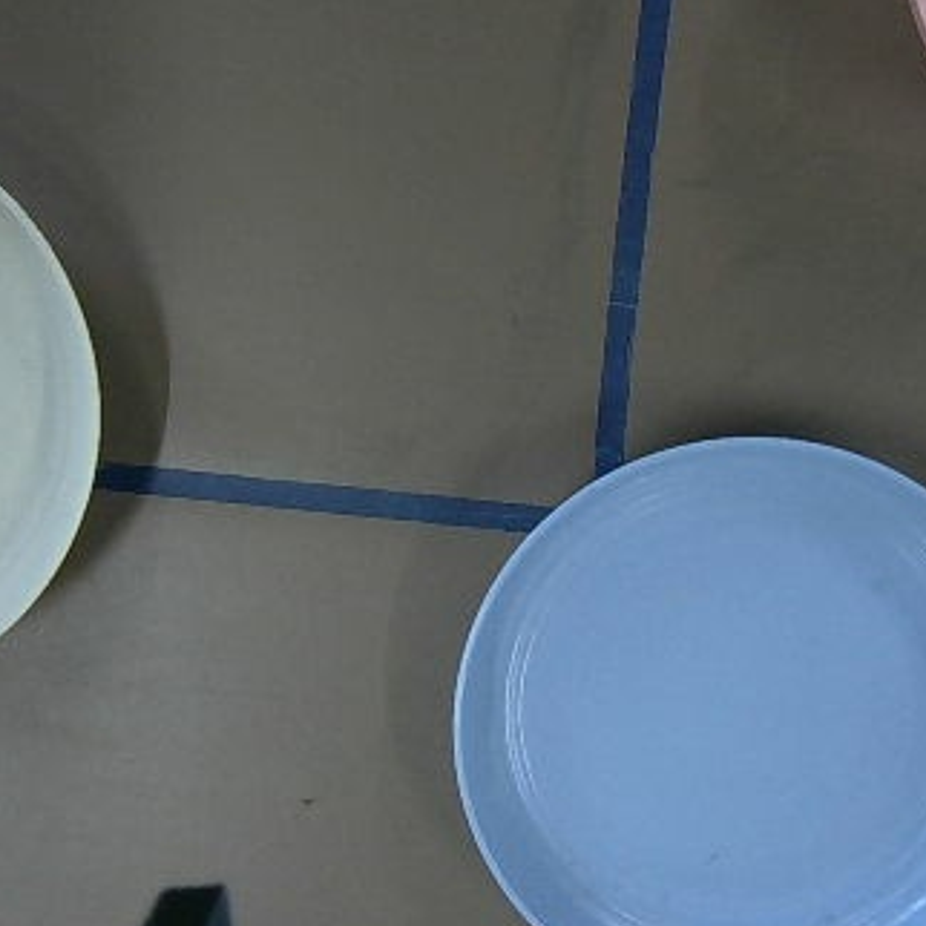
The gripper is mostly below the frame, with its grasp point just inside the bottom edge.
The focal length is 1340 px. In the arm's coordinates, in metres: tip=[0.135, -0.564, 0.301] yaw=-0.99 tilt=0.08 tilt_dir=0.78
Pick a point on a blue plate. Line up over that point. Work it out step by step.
Blue plate: pixel (752, 688)
Spot straight below the gripper: (584, 566)
Offset right in the picture ≈ 0.057 m
Offset up in the picture ≈ -0.046 m
Picture right, in the arm's axes = (cos(yaw), sin(yaw)) = (cos(-0.99), sin(-0.99)) = (0.549, -0.836)
Picture up, in the arm's axes = (-sin(yaw), cos(yaw)) = (0.836, 0.549)
Move = offset right × picture right + offset up × picture up = 0.057 × (0.549, -0.836) + (-0.046) × (0.836, 0.549) = (-0.007, -0.073) m
New position = tip + move = (0.135, -0.564) + (-0.007, -0.073) = (0.128, -0.637) m
Distance to move = √((-0.007)² + (-0.073)²) = 0.073 m
Lined up already (within 0.02 m)? 0.073 ≥ 0.02, so no
